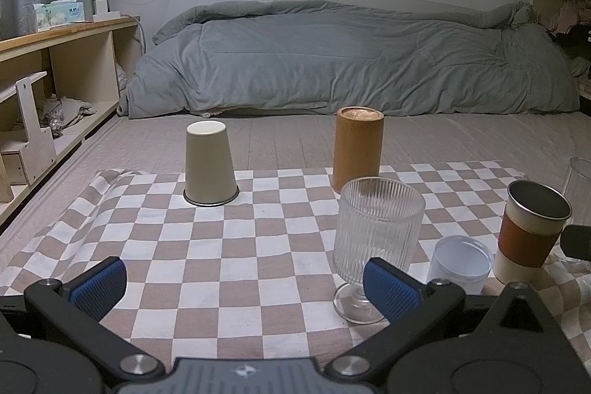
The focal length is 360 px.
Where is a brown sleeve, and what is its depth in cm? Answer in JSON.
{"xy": [532, 232], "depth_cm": 27.1}
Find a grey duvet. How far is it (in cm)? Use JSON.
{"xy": [342, 57], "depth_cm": 112.2}
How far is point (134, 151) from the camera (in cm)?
85.3
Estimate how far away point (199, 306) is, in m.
0.336
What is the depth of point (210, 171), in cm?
49.9
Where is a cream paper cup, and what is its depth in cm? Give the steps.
Location: (210, 163)
Opposite edges: (211, 120), (211, 206)
Size in pixels = 206 - 120 = 86 px
Real size ≈ 12.2 cm
Distance = focal length · real size / size in pixels = 360 · 12.2 / 86 = 51.1 cm
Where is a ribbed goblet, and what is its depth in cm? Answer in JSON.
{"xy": [374, 239], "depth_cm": 25.8}
